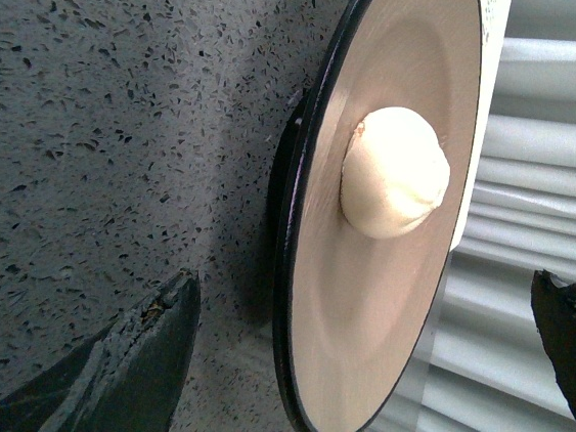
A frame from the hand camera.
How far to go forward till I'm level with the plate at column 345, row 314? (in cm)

7.2 cm

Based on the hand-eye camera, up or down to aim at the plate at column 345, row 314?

Down

